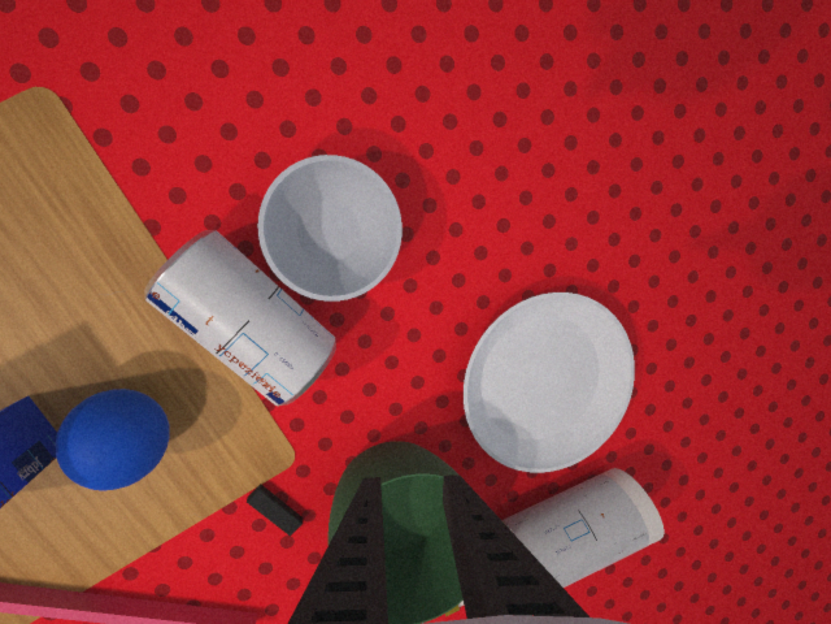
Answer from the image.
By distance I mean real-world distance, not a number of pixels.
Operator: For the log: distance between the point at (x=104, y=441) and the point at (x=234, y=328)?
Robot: about 10.9cm
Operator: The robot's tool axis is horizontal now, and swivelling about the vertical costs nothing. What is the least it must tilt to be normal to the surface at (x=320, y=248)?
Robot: about 90°
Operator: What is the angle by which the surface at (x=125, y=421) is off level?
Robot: about 50°
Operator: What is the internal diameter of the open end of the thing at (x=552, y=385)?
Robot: about 15.8cm
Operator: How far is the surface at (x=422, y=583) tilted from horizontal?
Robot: about 83°
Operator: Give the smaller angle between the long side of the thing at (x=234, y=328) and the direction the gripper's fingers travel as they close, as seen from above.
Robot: about 45°
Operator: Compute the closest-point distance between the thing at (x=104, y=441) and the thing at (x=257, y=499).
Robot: about 8.1cm
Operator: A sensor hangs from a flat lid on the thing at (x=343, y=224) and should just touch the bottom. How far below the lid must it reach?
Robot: about 3.9cm
